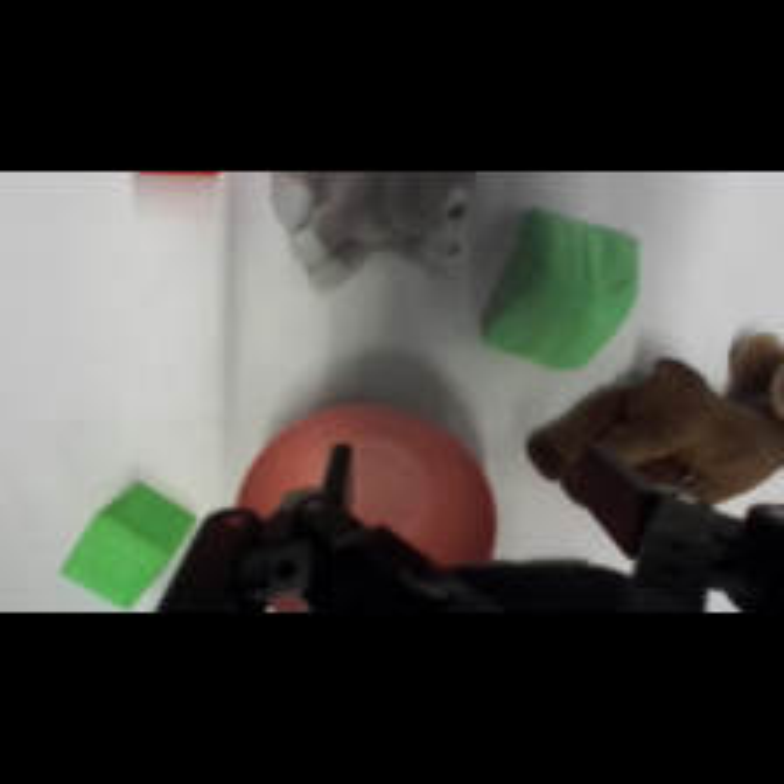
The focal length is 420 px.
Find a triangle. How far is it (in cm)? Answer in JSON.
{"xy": [561, 288], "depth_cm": 26.1}
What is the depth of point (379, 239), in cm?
26.9
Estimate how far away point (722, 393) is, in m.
0.322
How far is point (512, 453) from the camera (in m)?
0.335
